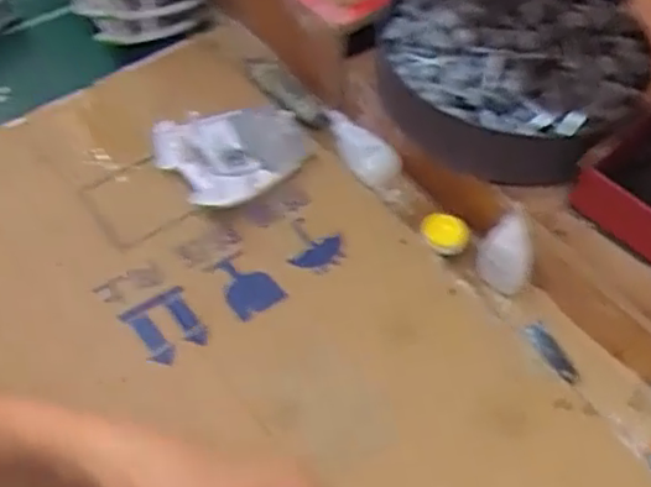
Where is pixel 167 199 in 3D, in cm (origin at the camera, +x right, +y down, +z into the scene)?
(-12.3, -3.4, 63.9)

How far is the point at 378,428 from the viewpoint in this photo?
0.51 m

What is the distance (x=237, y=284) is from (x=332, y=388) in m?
0.11

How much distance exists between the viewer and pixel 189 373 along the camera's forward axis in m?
0.55

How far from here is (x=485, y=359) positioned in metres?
0.55

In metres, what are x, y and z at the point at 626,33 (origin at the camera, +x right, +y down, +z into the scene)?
(0.236, -0.164, 0.627)

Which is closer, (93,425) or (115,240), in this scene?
(93,425)

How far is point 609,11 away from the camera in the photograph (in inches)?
24.83

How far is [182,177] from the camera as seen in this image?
65.0 centimetres

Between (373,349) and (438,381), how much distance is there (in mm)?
50

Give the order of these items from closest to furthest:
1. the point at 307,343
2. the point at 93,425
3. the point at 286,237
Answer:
the point at 93,425 < the point at 307,343 < the point at 286,237

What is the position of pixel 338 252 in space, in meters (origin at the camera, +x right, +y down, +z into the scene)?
(0.010, 0.007, 0.611)

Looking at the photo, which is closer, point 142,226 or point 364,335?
point 364,335

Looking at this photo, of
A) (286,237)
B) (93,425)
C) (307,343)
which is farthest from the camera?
(286,237)

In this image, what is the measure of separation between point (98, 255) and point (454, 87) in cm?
29.1

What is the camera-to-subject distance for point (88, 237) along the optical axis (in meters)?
0.62

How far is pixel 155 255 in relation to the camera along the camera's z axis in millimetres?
611

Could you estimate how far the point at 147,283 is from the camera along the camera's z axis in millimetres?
592

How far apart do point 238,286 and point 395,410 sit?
151mm

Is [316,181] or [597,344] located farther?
[316,181]

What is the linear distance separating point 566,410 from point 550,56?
0.27 metres

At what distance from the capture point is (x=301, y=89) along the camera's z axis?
2.346ft

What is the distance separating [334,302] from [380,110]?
0.17 m
